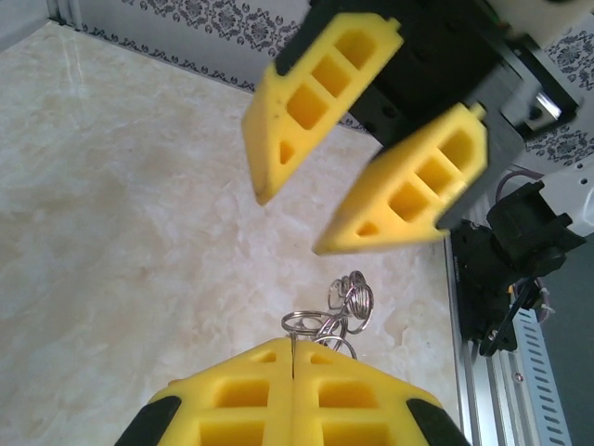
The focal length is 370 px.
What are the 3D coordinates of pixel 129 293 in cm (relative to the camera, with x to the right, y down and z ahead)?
(-16.2, 6.7, 36.5)

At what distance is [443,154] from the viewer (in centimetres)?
11.2

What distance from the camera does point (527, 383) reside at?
419mm

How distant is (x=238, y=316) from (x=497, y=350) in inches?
12.40

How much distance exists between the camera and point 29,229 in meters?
0.378

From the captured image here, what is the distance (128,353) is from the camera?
1.085ft

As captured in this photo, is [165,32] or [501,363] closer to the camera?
[501,363]

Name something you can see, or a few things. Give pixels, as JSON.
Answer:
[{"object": "keyring", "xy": [356, 302]}]

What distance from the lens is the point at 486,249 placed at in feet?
1.501

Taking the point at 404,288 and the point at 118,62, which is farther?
the point at 118,62

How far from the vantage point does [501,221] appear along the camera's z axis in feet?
1.363

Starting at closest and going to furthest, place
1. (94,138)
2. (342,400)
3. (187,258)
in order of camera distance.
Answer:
(342,400) < (187,258) < (94,138)

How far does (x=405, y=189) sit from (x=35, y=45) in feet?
2.232

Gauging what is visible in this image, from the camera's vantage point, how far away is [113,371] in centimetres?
31.9

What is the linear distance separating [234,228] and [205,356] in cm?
15.9

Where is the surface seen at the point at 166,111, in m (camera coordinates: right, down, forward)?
(-0.187, -0.173, 0.548)

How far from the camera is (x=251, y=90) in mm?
715

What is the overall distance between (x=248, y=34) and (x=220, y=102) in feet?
0.484
